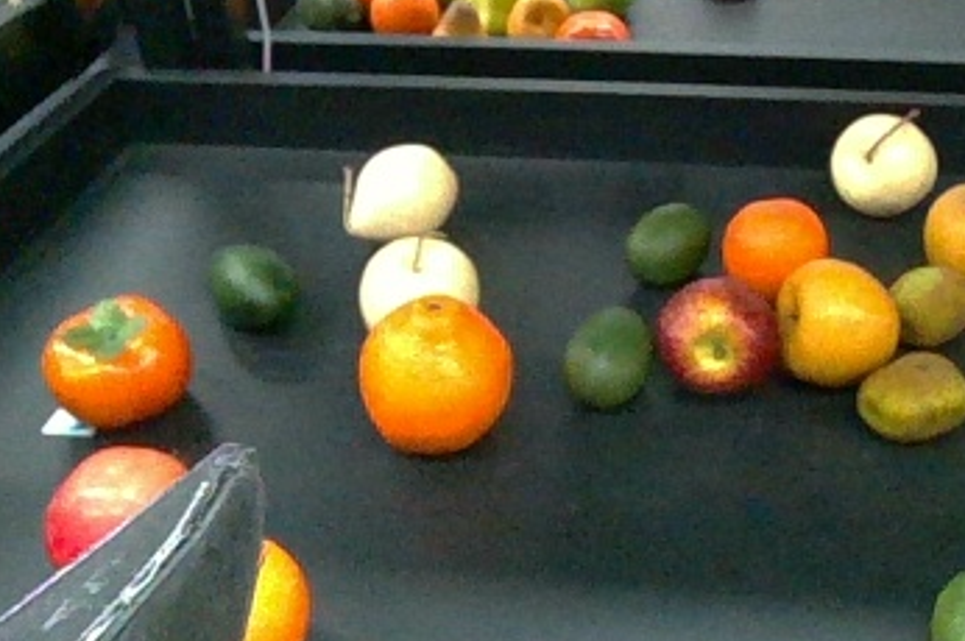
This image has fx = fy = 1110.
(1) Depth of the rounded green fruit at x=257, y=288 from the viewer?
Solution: 80.9 cm
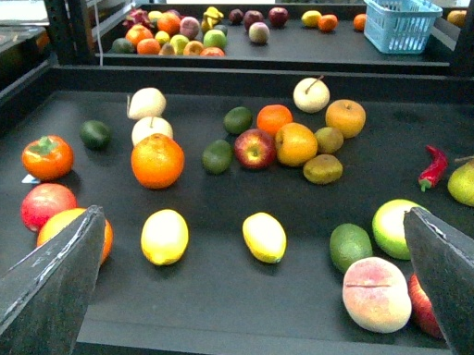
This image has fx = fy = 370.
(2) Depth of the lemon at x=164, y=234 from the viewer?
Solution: 53.2 cm
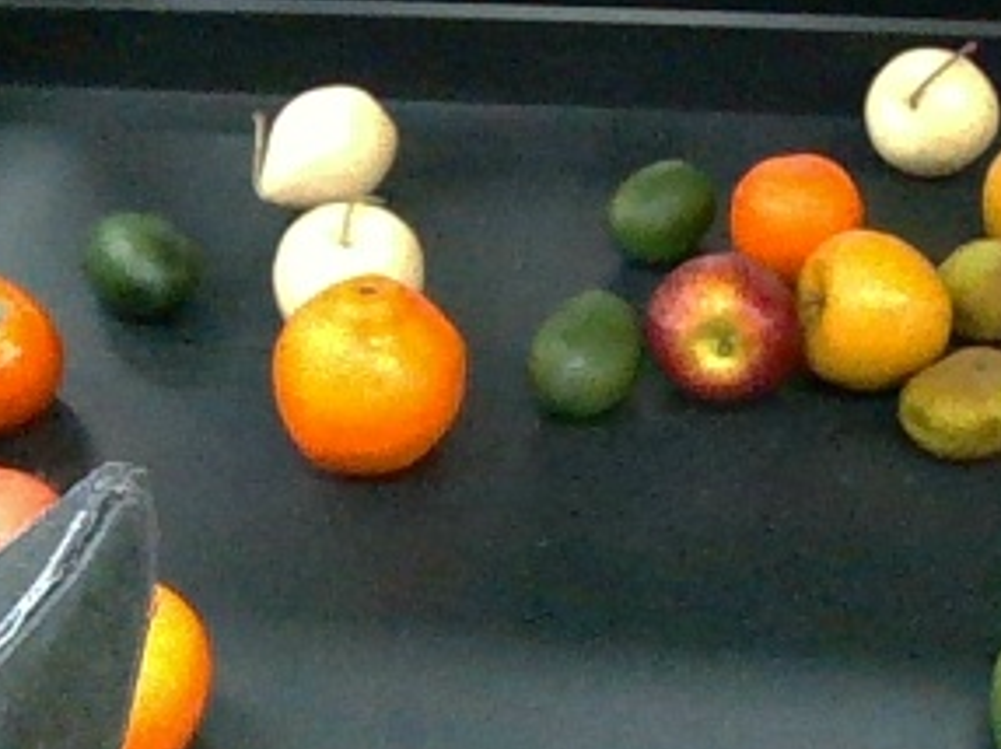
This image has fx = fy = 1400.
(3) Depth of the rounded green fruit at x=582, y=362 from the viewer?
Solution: 73.6 cm
